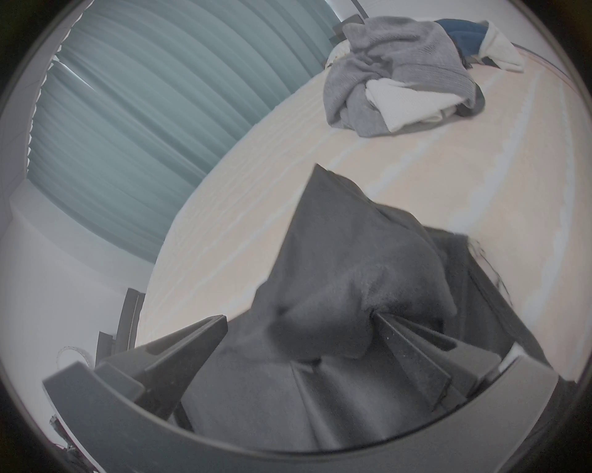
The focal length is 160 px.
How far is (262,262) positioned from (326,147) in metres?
0.19

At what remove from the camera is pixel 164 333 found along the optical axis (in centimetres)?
28.5

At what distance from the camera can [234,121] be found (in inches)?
40.26

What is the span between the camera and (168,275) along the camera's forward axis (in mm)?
454

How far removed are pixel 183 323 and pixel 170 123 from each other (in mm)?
1433

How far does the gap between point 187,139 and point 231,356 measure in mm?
1492

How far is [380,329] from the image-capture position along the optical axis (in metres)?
0.08

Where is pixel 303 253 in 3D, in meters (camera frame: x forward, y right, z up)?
(0.118, 0.006, -0.012)

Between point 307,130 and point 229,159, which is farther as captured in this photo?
point 229,159

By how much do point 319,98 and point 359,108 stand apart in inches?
12.91

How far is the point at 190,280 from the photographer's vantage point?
0.983 feet

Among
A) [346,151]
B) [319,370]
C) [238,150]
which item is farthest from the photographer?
[238,150]

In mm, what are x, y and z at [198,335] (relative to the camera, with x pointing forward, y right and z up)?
(60, -45, -46)

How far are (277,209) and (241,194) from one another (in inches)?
6.18

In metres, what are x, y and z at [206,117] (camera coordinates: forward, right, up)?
(0.936, -0.679, 0.910)

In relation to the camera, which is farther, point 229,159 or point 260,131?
point 229,159

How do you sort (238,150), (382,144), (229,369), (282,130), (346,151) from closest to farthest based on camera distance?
(229,369) → (382,144) → (346,151) → (282,130) → (238,150)

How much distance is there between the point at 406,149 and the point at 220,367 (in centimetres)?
31.2

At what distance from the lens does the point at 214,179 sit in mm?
671

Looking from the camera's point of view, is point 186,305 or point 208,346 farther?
point 186,305

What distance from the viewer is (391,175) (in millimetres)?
131

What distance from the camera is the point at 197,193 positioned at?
2.723ft

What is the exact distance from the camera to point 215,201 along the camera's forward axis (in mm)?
445
